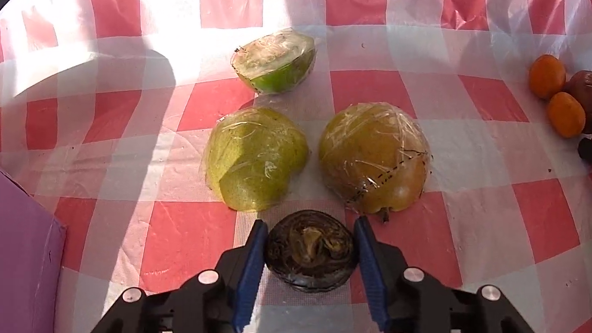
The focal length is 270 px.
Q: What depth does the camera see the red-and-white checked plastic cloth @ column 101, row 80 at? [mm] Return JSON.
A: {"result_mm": 190}
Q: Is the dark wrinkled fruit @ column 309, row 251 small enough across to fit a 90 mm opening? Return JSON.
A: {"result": true}
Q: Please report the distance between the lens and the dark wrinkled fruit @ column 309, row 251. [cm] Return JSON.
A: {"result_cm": 10.3}
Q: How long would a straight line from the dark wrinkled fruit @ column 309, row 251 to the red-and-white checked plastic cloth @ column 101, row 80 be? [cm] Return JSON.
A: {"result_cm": 25.1}
